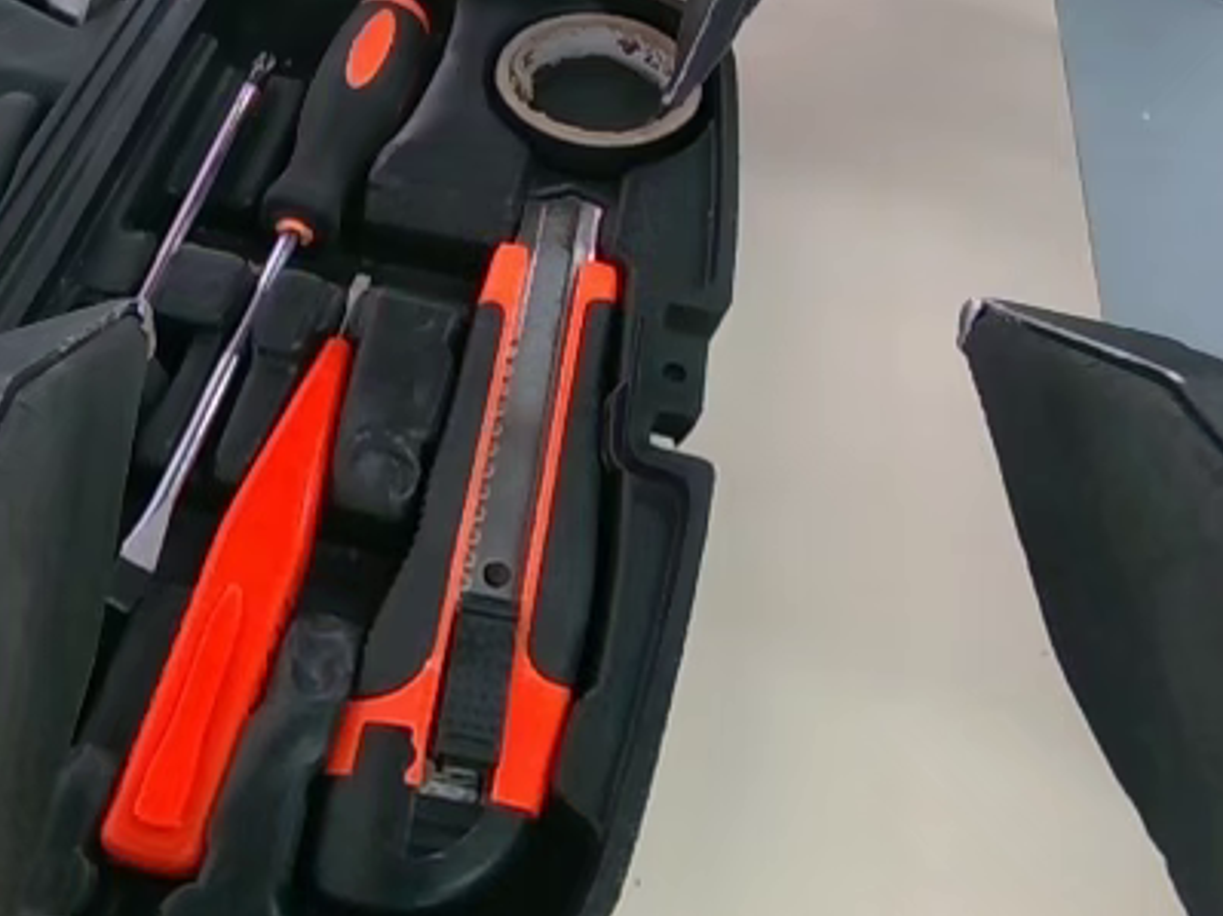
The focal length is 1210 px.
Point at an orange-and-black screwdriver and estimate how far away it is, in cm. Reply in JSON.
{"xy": [452, 724], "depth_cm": 20.4}
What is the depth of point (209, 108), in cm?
30.1
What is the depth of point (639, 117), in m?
0.300
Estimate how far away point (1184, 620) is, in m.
0.072
